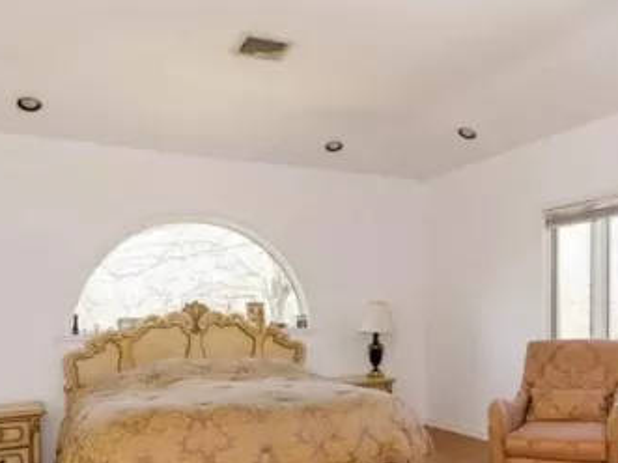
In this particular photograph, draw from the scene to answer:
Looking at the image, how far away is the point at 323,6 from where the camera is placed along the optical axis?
379cm

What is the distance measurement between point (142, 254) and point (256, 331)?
44.8 inches

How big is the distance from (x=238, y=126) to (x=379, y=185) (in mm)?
1873

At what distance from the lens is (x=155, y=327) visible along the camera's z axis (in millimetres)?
5641

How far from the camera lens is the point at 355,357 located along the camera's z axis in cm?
654

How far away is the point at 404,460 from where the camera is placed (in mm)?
4143

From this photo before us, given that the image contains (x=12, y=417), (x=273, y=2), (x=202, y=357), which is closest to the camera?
(x=273, y=2)

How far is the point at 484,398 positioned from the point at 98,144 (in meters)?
3.92

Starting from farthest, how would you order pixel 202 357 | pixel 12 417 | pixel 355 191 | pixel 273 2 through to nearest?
pixel 355 191 → pixel 202 357 → pixel 12 417 → pixel 273 2

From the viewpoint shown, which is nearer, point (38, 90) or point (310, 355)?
point (38, 90)

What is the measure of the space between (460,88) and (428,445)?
8.27 feet

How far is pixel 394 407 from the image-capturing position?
4332 mm

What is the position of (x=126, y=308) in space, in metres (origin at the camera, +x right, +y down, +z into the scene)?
(-1.47, 0.65, 5.83)

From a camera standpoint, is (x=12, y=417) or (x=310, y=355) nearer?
(x=12, y=417)

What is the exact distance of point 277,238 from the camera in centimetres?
639

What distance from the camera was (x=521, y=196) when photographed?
5735 millimetres

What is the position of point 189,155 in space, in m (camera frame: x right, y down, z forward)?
(-0.99, -0.63, 6.12)

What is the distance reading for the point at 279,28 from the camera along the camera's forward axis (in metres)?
4.07

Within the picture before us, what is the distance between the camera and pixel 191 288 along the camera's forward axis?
6064 millimetres

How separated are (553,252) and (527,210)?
0.44 meters

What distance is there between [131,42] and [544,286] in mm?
3516

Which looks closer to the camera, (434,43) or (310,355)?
(434,43)

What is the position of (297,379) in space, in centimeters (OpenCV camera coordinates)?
(-7, 113, 520)
